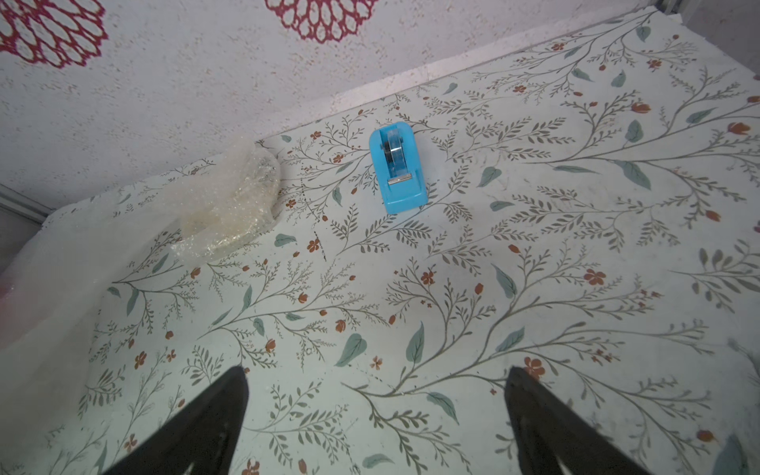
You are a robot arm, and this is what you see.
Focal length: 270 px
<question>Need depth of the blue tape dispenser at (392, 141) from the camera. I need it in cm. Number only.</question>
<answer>29.9</answer>
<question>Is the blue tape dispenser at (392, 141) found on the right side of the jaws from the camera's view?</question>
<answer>Yes.</answer>
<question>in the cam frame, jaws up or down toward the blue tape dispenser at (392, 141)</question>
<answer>up</answer>
